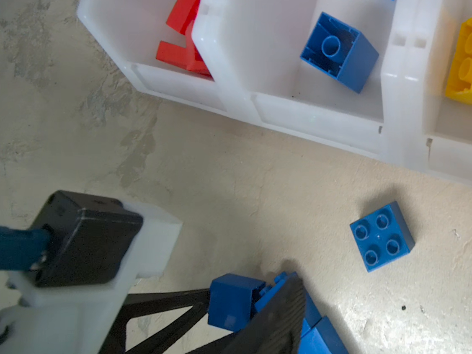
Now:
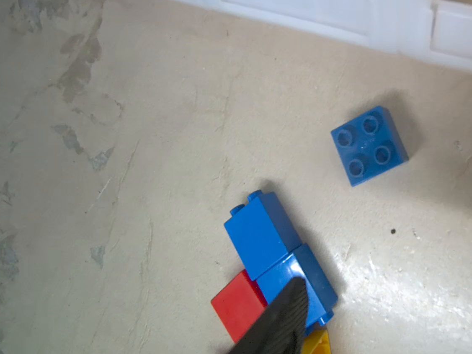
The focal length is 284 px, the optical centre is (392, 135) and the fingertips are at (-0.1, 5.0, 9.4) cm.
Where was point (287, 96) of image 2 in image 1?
[312, 188]
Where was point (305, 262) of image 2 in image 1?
[326, 334]
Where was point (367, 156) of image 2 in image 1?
[380, 247]
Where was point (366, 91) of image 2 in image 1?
[377, 185]
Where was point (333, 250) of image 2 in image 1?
[351, 324]
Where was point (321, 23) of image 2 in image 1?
[342, 142]
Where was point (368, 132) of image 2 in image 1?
[380, 228]
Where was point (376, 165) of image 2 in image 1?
[388, 255]
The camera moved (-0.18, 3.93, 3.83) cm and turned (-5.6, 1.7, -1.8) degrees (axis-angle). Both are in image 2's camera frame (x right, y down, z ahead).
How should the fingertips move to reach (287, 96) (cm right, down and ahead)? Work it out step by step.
Same point in image 1: (312, 188)
Lens distortion: small, but non-square pixels can throw off triangulation
Depth by eye ~ 19.2 cm
Right of the camera ~ -7.1 cm
Down from the camera ~ -2.4 cm
From the fingertips = (right, down, depth) - fingertips = (-7.1, -2.4, 19.2) - (-0.1, 5.0, 9.4) = (-7.0, -7.4, 9.8) cm
If I closed now, would that point be between the fingertips? no
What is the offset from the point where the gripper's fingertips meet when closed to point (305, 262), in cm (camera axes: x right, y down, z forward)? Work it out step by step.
Same point in image 1: (326, 334)
Lens distortion: small, but non-square pixels can throw off triangulation
Depth by eye ~ 17.6 cm
Right of the camera ~ -5.4 cm
Down from the camera ~ 7.4 cm
From the fingertips = (right, down, depth) - fingertips = (-5.4, 7.4, 17.6) - (-0.1, 5.0, 9.4) = (-5.3, 2.4, 8.2) cm
If I closed now, would that point be between the fingertips? no
